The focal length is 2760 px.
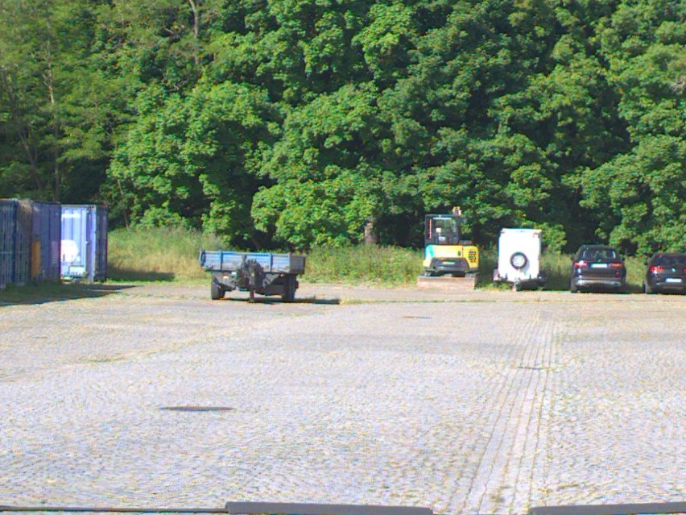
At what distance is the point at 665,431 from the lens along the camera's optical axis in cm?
2365

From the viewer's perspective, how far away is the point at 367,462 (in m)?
19.9

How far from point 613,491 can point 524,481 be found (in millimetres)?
1090

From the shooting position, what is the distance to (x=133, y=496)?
16.8 metres

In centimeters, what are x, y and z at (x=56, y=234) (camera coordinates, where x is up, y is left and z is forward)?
(63, 814, 7878)

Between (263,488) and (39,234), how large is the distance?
2349 inches

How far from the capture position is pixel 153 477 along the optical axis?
59.5 feet

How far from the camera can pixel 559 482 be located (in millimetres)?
18904

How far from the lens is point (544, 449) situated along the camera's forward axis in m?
21.8

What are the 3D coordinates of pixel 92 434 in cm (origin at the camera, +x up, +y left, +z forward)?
(-140, 199, 2197)

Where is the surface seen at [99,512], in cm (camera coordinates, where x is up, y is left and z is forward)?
(-144, 138, 1571)

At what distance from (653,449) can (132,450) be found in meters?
4.14

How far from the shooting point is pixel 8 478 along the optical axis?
58.5ft

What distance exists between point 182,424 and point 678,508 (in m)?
7.87

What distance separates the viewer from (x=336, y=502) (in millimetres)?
16809

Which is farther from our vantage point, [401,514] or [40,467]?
[40,467]

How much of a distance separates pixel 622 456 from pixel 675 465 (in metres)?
0.98

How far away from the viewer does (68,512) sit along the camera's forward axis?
15.7 metres

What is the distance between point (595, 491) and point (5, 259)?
54697 millimetres
